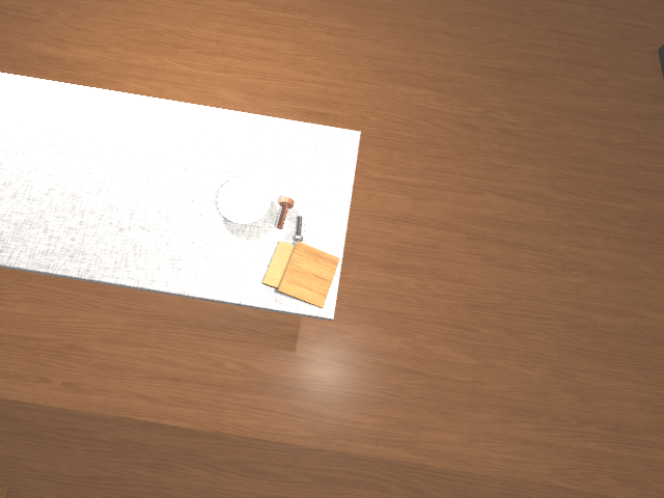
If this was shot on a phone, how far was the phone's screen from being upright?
about 70°
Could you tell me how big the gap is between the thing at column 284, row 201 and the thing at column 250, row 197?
about 2 centimetres
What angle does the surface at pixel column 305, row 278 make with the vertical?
about 79°
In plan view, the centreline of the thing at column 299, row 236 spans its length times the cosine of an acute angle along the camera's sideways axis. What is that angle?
about 88°
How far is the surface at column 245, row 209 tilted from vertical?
about 90°
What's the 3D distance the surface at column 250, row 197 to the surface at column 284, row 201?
about 10 centimetres
